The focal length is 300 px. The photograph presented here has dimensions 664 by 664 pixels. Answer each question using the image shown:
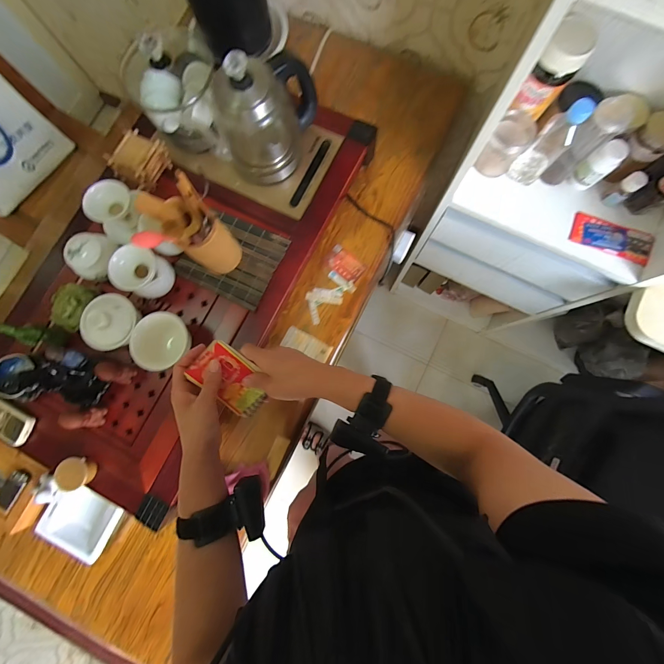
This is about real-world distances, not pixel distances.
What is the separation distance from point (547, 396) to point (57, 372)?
115.9cm

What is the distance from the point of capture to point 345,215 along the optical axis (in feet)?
2.195

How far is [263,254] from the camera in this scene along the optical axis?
22.74 inches

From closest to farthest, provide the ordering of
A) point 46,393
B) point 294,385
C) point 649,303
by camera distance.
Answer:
1. point 294,385
2. point 46,393
3. point 649,303

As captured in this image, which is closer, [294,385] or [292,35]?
[294,385]

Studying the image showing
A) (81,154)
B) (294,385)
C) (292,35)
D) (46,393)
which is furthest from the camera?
(81,154)

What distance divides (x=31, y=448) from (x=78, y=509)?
0.459ft

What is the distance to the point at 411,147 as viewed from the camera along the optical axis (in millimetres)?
690

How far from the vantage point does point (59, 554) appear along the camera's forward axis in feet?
1.910

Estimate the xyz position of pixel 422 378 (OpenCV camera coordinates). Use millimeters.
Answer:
(411, 213, 1366)

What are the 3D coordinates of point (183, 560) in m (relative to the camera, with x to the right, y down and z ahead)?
(-0.164, 0.253, 0.334)

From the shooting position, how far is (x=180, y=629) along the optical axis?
0.315 meters

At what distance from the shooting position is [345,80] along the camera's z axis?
2.412ft

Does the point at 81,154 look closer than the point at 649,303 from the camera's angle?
No

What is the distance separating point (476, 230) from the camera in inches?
28.75

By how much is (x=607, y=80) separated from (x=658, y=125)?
0.418 ft

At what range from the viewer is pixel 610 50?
0.536m

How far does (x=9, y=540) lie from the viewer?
0.570m

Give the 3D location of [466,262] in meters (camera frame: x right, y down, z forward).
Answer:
(0.395, -0.204, 0.885)

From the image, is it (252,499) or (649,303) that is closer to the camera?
(252,499)

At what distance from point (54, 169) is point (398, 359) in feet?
4.903

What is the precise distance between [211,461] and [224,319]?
27.3cm

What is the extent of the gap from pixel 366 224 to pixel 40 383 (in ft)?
2.188
